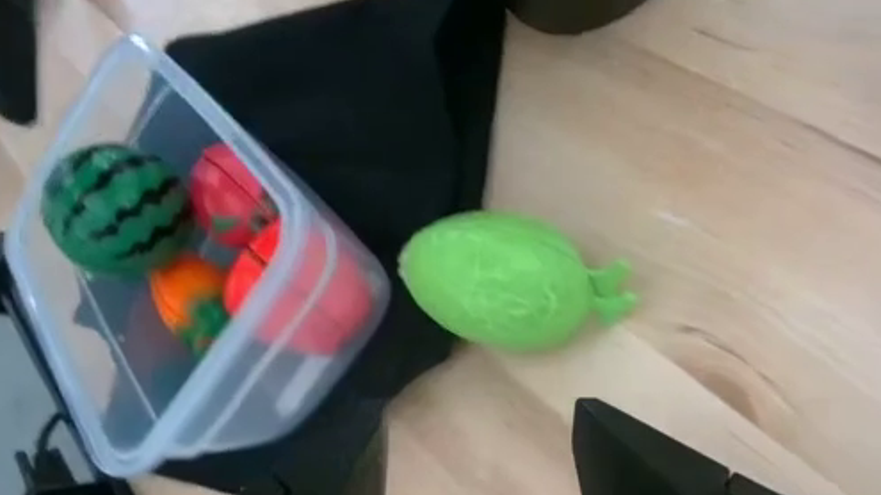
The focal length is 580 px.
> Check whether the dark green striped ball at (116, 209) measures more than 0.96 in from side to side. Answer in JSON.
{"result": true}
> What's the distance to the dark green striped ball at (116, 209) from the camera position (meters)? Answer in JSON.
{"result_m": 0.238}
